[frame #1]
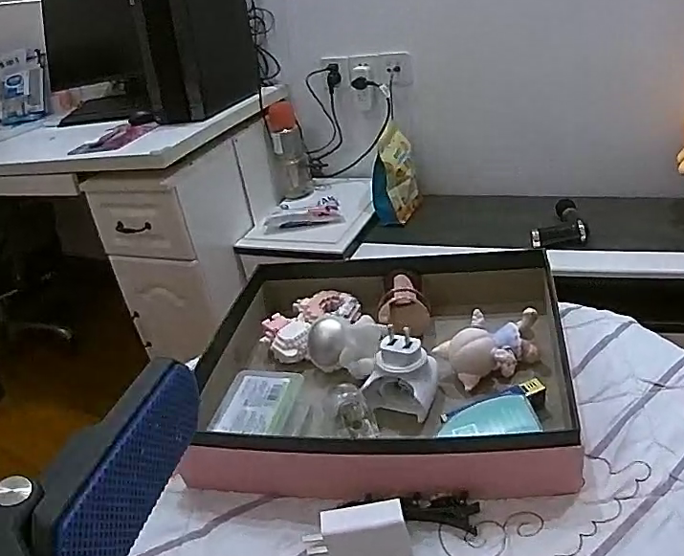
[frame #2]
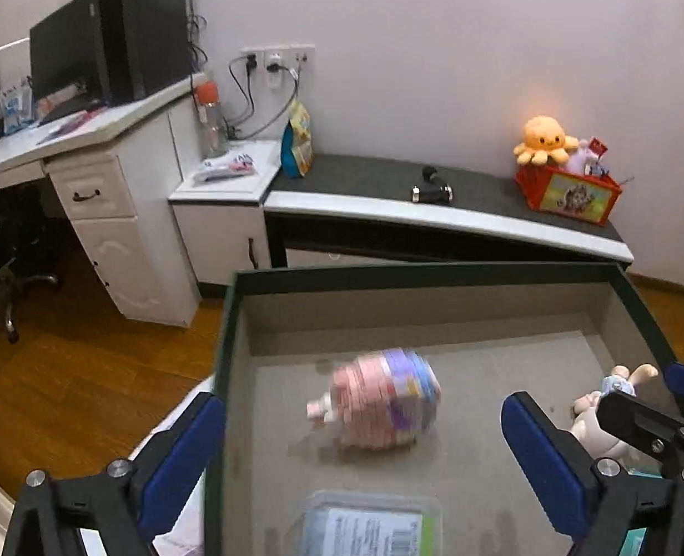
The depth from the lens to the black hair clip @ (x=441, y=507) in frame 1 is 358 mm.
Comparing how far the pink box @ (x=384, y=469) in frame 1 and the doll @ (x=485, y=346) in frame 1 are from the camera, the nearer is the pink box.
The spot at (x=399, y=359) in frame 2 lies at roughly 154 mm from the camera.
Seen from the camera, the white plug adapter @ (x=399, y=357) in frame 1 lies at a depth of 425 mm.
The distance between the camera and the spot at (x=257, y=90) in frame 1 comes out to 1532 mm.
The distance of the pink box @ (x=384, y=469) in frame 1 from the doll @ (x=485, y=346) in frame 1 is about 135 mm.
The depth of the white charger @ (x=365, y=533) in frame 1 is 327 mm.
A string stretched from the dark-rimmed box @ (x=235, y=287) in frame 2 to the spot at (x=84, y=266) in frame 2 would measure 1656 mm.
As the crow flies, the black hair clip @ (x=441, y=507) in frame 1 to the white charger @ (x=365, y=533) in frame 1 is 59 mm.
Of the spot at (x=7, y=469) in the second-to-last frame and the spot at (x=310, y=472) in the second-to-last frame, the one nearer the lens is the spot at (x=310, y=472) in the second-to-last frame.
